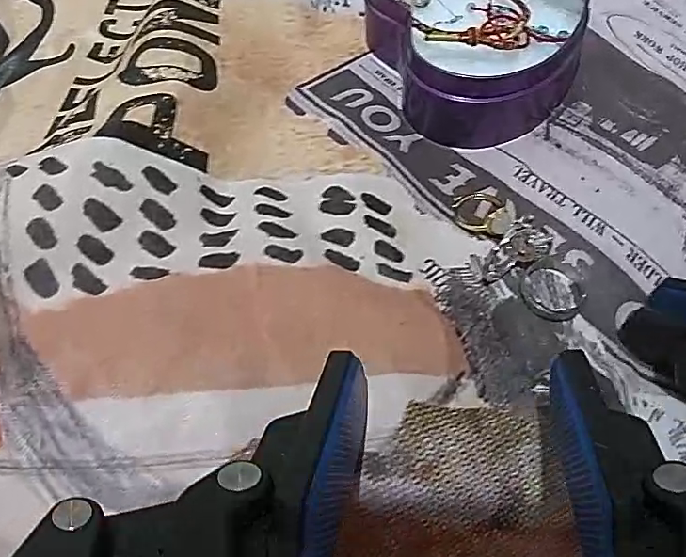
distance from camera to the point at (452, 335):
15.0 cm
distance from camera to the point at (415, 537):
11.5 cm
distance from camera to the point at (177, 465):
11.8 cm
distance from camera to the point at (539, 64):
19.0 cm
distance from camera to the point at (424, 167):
20.7 cm
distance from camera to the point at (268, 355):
13.4 cm
